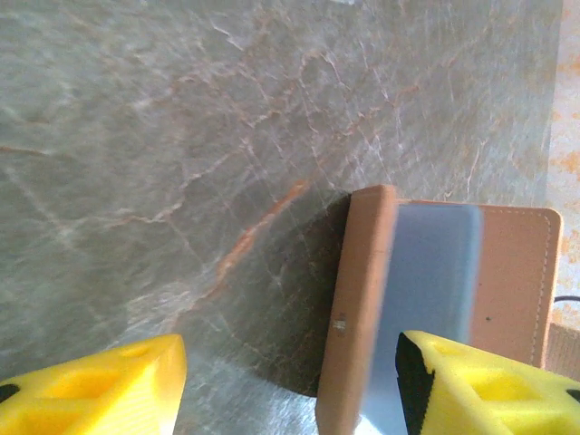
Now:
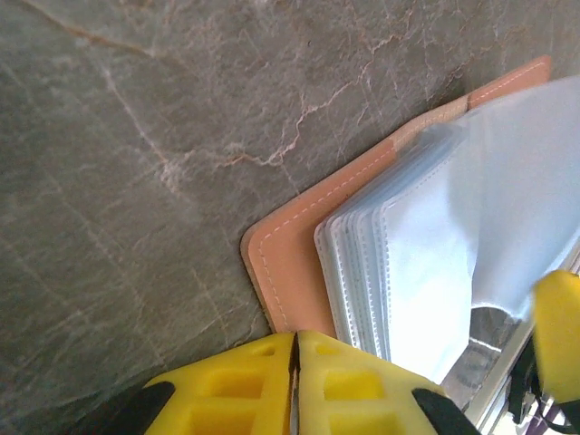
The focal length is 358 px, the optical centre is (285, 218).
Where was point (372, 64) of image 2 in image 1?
[252, 135]
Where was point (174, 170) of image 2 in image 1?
[69, 233]
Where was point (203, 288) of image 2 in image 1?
[98, 320]
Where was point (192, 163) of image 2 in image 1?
[86, 226]
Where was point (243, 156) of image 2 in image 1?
[131, 217]
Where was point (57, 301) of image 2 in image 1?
out of view
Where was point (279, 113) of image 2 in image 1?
[163, 182]
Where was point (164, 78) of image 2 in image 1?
[58, 168]
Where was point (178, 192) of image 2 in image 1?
[74, 248]
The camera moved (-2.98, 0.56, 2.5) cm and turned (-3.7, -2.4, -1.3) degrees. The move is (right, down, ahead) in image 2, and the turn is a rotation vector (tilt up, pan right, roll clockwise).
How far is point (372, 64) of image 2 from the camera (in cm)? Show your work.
Same point in image 1: (252, 135)
Lens distortion: small
Corrected for the turn = (252, 135) rotated by (3.7, 2.4, 1.3) degrees = (269, 110)
Parallax in x = 269 − 372 = -103 px
Pixels from centre = 269 − 285 = -16 px
Depth = (focal length × move right − pixels from centre × move ahead) / parallax = (358 × (-2.98) − (-16) × 2.5) / (-103) = (-1066.84 − (-40)) / (-103) = -1026.84 / (-103) = 10.0 cm
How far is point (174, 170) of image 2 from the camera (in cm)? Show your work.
Same point in image 1: (69, 233)
Lens distortion: small
Corrected for the turn = (69, 233) rotated by (3.7, 2.4, 1.3) degrees = (89, 205)
Parallax in x = 89 − 174 = -85 px
Pixels from centre = 89 − 285 = -196 px
Depth = (focal length × move right − pixels from centre × move ahead) / parallax = (358 × (-2.98) − (-196) × 2.5) / (-85) = (-1066.84 − (-490)) / (-85) = -576.84 / (-85) = 6.8 cm
